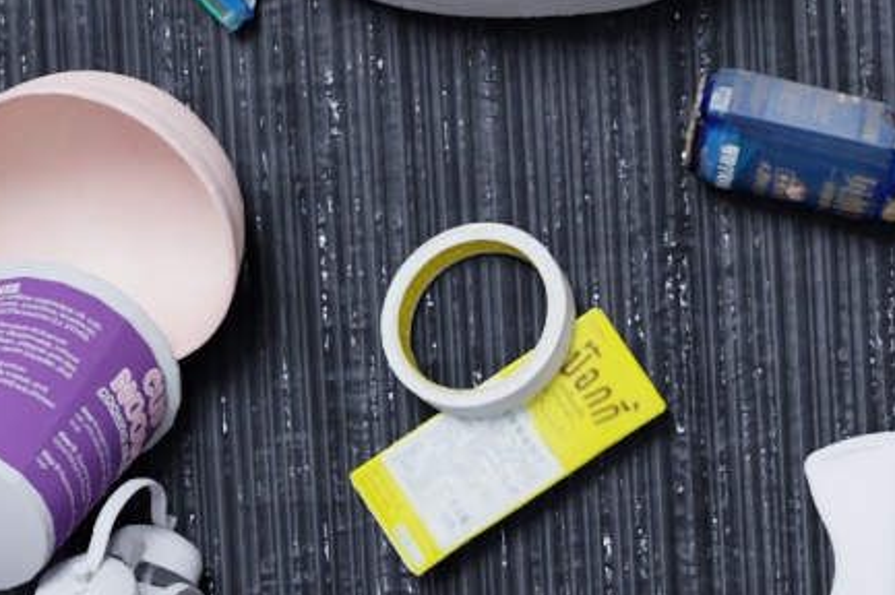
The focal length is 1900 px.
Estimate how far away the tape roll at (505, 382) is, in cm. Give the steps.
Endpoints: (380, 316), (576, 316)
True size ≈ 9.5 cm
Size in pixels = 576 - 380 = 196 px
Depth = focal length * true size / size in pixels = 1900 * 9.5 / 196 = 92.1 cm
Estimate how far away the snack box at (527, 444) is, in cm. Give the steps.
Endpoints: (378, 526), (633, 355)
True size ≈ 15.1 cm
Size in pixels = sqrt((633 - 378)^2 + (526 - 355)^2) = 307 px
Depth = focal length * true size / size in pixels = 1900 * 15.1 / 307 = 93.5 cm
